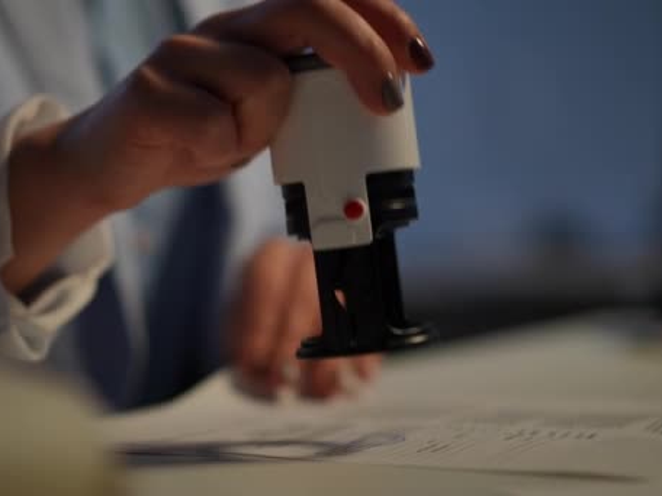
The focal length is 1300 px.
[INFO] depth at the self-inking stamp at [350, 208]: 40 cm.
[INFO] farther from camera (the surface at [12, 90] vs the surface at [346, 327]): The surface at [12, 90].
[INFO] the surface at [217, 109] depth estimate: 42 cm.
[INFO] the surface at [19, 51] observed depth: 59 cm.
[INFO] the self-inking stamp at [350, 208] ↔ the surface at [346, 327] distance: 4 cm.
